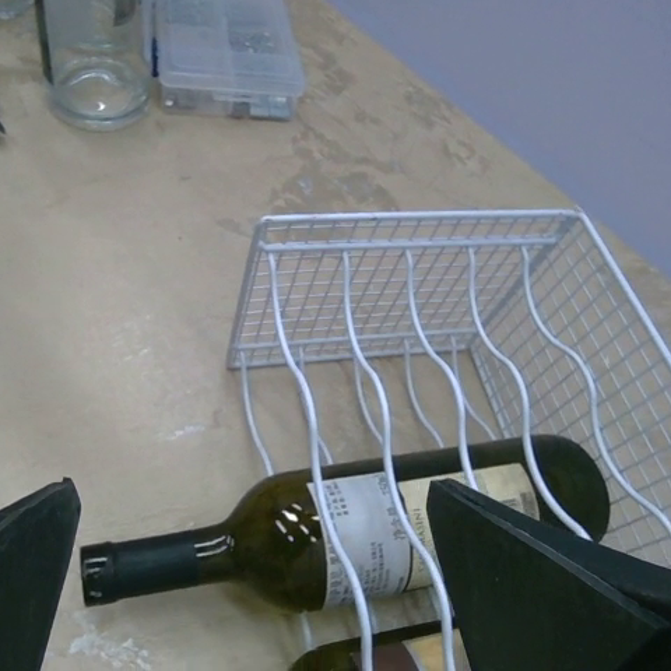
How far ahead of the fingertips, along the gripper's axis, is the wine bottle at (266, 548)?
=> 7.2 centimeters.
